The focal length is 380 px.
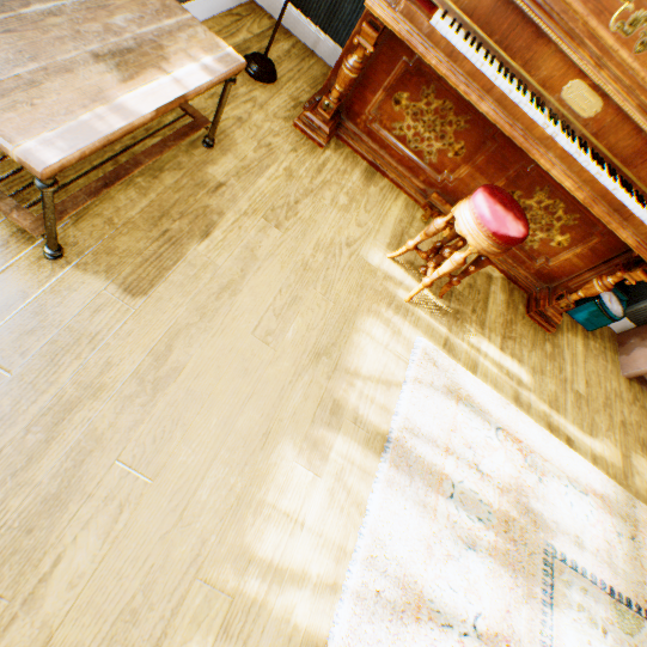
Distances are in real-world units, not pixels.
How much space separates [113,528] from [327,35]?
3.68m

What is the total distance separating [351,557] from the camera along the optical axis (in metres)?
1.66

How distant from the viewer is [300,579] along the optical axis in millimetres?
1531

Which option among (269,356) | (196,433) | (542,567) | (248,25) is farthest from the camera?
(248,25)

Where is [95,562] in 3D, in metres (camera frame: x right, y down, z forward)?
(-0.74, 0.77, 1.24)

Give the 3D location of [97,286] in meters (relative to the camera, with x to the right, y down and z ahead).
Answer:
(-0.95, -0.16, 1.57)

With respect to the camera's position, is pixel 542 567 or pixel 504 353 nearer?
pixel 542 567

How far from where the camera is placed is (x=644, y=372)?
135 inches

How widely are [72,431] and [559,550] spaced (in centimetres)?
253

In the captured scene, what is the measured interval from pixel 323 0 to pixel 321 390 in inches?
121

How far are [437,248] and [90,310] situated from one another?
207 centimetres

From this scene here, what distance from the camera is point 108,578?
124cm

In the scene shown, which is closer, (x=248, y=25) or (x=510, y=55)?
(x=510, y=55)

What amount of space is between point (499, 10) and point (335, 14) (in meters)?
1.54

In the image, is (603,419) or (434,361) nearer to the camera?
(434,361)

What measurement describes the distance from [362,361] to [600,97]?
1964mm

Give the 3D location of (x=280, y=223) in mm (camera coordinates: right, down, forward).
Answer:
(-258, -598, 2234)

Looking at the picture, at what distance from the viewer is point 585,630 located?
210cm

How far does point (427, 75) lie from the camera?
95.8 inches

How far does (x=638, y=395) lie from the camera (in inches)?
139

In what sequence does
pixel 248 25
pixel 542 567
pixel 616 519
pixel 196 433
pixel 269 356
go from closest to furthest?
pixel 196 433
pixel 269 356
pixel 542 567
pixel 616 519
pixel 248 25

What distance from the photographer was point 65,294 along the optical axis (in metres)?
1.50

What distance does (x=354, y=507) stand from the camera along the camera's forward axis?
1762 mm
